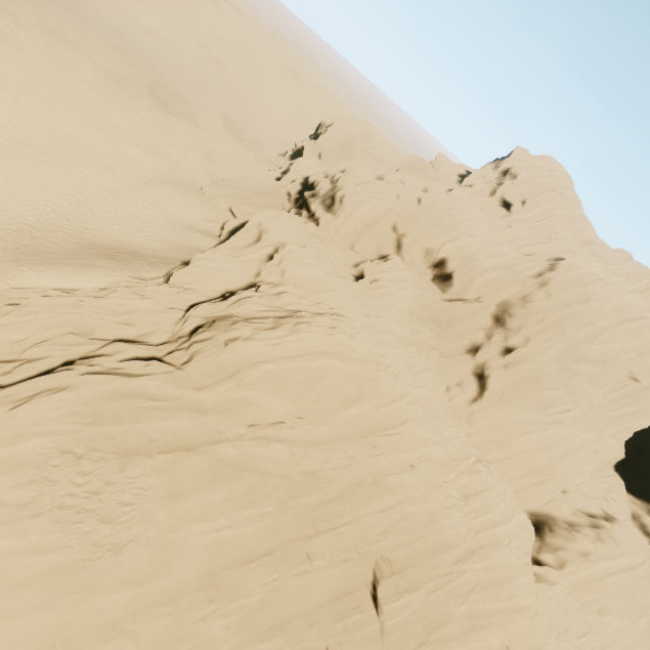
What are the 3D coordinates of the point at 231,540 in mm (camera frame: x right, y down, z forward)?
(-3652, 8469, 12863)

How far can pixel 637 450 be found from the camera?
32.9 metres

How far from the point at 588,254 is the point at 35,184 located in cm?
4724

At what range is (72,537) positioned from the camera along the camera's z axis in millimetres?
9486

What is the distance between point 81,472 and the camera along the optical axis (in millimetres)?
10436

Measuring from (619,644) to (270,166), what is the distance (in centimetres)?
6611

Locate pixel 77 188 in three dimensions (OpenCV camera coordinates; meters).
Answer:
(-21.16, -11.64, 27.93)

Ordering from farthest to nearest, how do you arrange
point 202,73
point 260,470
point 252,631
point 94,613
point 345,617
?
point 202,73 → point 345,617 → point 252,631 → point 260,470 → point 94,613

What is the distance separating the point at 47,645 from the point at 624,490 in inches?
1712

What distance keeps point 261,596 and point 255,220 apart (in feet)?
82.5

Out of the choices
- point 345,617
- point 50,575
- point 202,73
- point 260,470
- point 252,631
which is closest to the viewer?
point 50,575

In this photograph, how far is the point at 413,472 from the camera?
16.3m

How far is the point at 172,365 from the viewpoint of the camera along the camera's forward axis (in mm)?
13596

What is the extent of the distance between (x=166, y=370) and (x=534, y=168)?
131 feet

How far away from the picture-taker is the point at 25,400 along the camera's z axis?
10.7 meters

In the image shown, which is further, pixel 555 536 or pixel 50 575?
pixel 555 536

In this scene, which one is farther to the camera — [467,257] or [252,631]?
[467,257]

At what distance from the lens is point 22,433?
1013cm

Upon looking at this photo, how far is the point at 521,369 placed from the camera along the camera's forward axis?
78.0 feet

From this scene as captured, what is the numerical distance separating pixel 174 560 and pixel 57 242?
2387cm

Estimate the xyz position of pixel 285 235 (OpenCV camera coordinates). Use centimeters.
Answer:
(-313, -701, 2573)

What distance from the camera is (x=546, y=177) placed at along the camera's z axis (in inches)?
1325

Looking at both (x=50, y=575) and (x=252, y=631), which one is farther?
(x=252, y=631)
